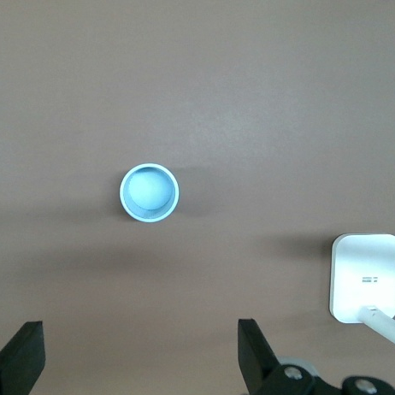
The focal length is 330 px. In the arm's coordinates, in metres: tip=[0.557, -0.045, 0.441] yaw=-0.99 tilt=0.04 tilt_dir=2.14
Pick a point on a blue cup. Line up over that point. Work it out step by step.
Blue cup: at (149, 192)
Where the gripper would land: (161, 219)
Offset right in the picture ≈ -0.024 m
Offset up in the picture ≈ 0.033 m
Picture right, in the arm's axes = (cos(yaw), sin(yaw)) = (cos(-0.99), sin(-0.99)) = (0.549, -0.836)
Picture up, in the arm's axes = (-sin(yaw), cos(yaw)) = (0.836, 0.549)
Move = offset right × picture right + offset up × picture up = -0.024 × (0.549, -0.836) + 0.033 × (0.836, 0.549) = (0.014, 0.038) m
Goal = tip + move = (0.557, -0.045) + (0.014, 0.038) = (0.571, -0.007) m
Length of the move = √(0.014² + 0.038²) = 0.040 m
Lined up before moving (within 0.02 m)? 0.040 ≥ 0.02, so no
